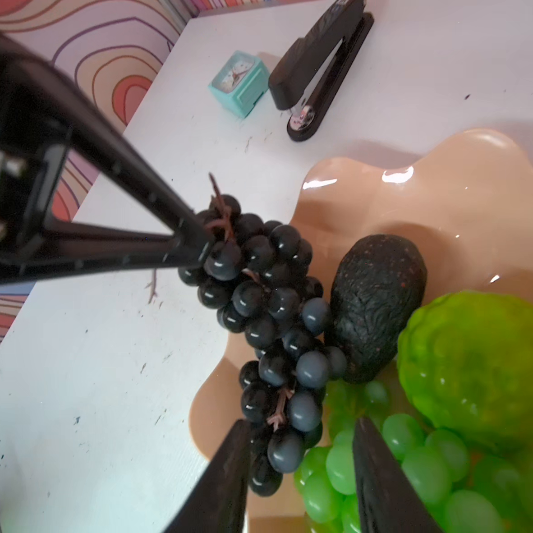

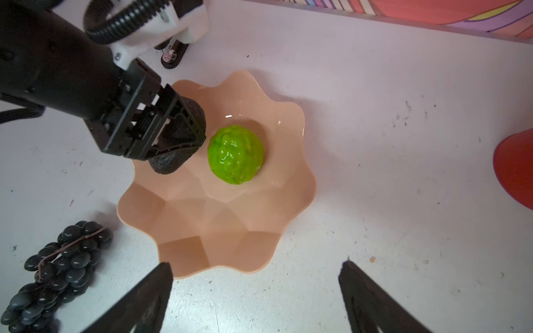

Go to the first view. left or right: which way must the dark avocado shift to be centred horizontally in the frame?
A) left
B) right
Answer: A
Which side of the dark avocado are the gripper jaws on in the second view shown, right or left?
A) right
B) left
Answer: A
